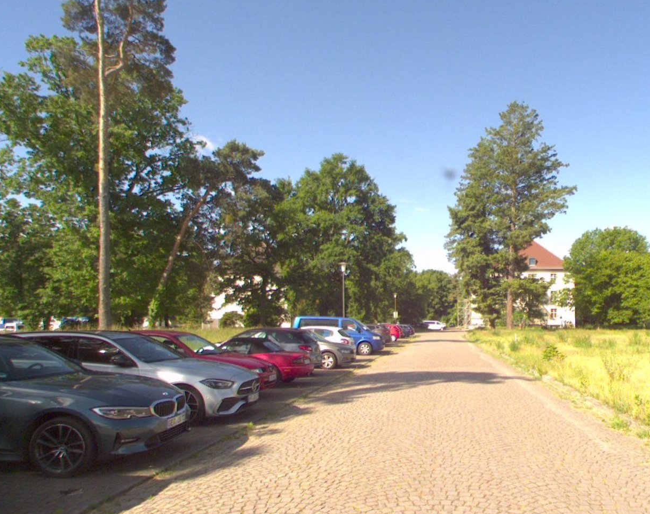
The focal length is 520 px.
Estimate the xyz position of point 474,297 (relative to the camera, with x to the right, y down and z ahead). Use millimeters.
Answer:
(19710, 5024, 65087)

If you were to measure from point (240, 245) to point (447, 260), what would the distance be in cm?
2981

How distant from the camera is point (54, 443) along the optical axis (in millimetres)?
5982

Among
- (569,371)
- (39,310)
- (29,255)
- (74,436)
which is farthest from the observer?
(29,255)

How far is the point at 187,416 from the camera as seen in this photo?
684 centimetres

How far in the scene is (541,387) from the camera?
36.2 ft

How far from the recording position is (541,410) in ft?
26.8

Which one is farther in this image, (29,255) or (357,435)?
(29,255)

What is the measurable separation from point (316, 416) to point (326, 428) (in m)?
1.13

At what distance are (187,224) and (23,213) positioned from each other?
30.5m

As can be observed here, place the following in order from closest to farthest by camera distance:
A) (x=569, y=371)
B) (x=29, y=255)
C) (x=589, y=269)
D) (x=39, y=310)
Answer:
(x=569, y=371)
(x=589, y=269)
(x=39, y=310)
(x=29, y=255)

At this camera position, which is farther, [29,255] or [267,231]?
[29,255]

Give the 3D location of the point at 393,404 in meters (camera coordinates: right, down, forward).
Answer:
(1.27, 2.64, 9.14)

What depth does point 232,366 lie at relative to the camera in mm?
9282

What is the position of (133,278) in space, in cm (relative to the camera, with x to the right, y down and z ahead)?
(-1672, 225, 5266)

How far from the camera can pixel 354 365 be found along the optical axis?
19695mm

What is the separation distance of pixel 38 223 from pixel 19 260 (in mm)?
8370

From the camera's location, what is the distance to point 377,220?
76495 millimetres

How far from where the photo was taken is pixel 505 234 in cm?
6040

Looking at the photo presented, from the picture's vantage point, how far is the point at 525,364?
16438 millimetres

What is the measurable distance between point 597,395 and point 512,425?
3401 mm

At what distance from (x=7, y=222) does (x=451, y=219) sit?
55.6 metres

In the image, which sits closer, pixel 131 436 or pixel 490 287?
pixel 131 436
